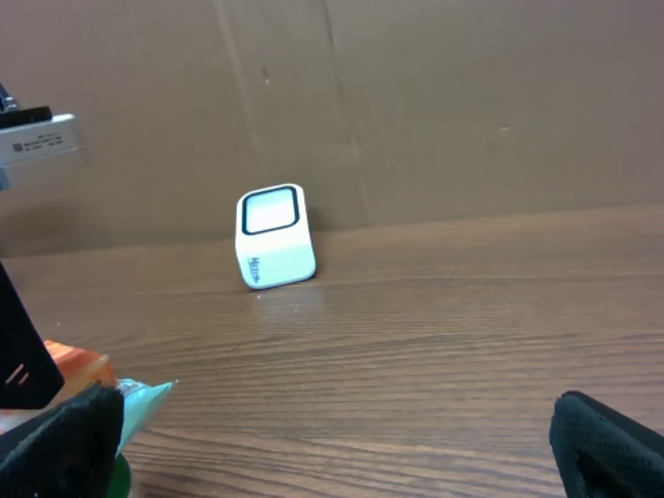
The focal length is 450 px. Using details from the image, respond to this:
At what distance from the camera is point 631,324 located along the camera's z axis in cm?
35.9

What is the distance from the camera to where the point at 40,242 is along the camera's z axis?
0.880 meters

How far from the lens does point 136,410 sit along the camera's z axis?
242 millimetres

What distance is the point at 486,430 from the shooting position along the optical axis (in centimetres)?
29.9

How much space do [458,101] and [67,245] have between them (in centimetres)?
75.4

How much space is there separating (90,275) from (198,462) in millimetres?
484

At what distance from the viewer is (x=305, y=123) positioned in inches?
24.10

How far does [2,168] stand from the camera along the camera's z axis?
0.590 feet

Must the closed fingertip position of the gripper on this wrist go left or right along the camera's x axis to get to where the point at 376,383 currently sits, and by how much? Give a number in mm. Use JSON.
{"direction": "right", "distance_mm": 35}

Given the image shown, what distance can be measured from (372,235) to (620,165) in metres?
0.313

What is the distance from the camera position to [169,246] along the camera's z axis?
0.752 meters

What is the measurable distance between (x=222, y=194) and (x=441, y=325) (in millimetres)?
431

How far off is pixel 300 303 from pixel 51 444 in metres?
0.424

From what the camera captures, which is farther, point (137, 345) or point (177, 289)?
point (177, 289)

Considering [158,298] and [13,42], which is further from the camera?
[13,42]

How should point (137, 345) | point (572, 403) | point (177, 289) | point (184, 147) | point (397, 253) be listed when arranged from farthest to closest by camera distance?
1. point (184, 147)
2. point (177, 289)
3. point (397, 253)
4. point (137, 345)
5. point (572, 403)

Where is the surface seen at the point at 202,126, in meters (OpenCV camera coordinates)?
(-0.189, -0.179, 0.658)

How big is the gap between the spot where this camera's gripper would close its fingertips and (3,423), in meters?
0.194

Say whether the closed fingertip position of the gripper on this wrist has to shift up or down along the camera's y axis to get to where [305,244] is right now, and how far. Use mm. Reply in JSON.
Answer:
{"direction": "up", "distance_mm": 40}

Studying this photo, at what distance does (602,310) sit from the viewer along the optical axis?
382 millimetres

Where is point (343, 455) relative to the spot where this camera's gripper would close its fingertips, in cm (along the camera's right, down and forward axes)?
(0.7, 10.7, 21.2)

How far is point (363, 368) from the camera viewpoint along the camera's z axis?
0.382 metres

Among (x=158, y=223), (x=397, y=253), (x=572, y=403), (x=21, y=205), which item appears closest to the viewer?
(x=572, y=403)

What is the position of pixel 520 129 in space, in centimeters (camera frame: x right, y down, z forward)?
(22.9, -14.5, 53.8)

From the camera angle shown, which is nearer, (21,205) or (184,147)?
(184,147)

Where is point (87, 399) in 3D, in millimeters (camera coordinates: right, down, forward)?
(-46, 28, 85)

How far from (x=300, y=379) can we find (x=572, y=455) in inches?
12.46
